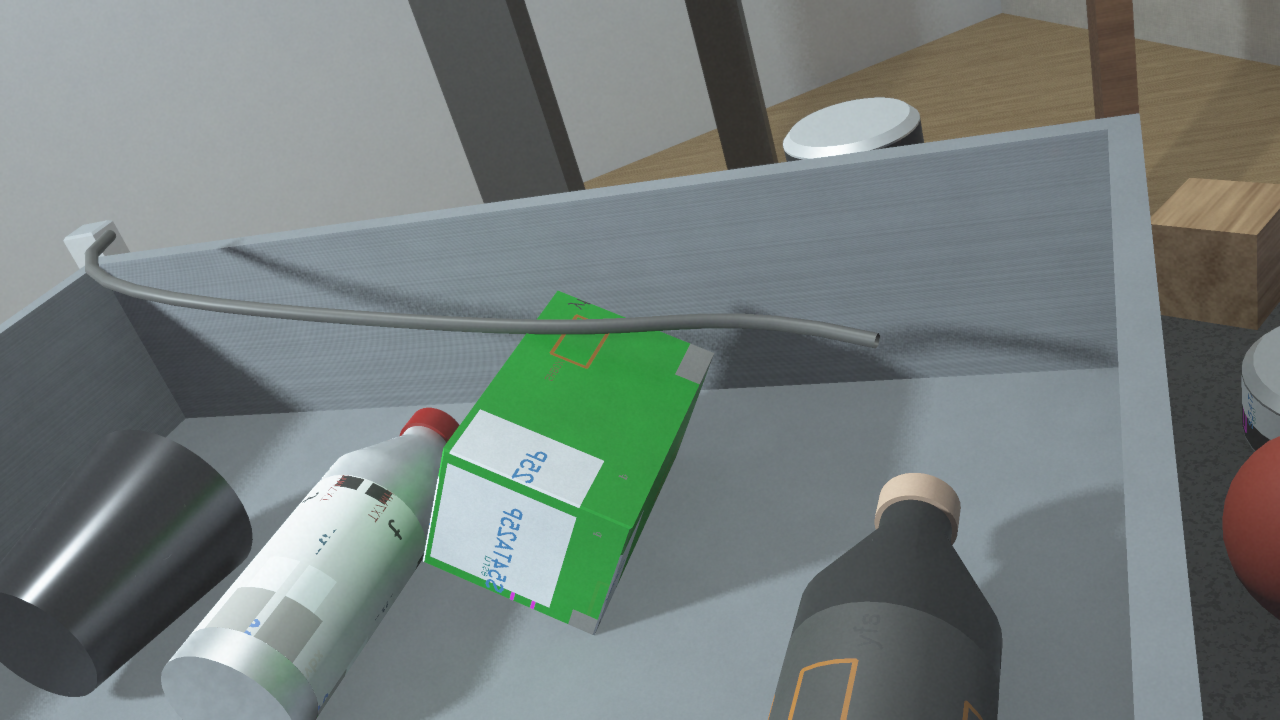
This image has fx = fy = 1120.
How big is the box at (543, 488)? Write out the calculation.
Actual size ~ 12.2 cm
Edges: (498, 593), (611, 334)
Size in pixels = sqrt((611 - 498)**2 + (593 - 334)**2) = 283 px
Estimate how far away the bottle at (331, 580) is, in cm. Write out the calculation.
Actual size ~ 5.8 cm
Edges: (275, 533), (380, 620)
Size in pixels = sqrt((380 - 275)**2 + (620 - 533)**2) = 136 px
Depth = focal length * actual size / size in pixels = 1120 * 5.8 / 136 = 47.8 cm
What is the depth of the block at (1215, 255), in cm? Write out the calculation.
Actual size ~ 6.9 cm
Edges: (1215, 180), (1215, 322)
Size in pixels = 322 - 180 = 142 px
Depth = focal length * actual size / size in pixels = 1120 * 6.9 / 142 = 54.4 cm
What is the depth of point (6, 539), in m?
0.624
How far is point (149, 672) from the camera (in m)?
0.521
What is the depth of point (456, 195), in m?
3.573
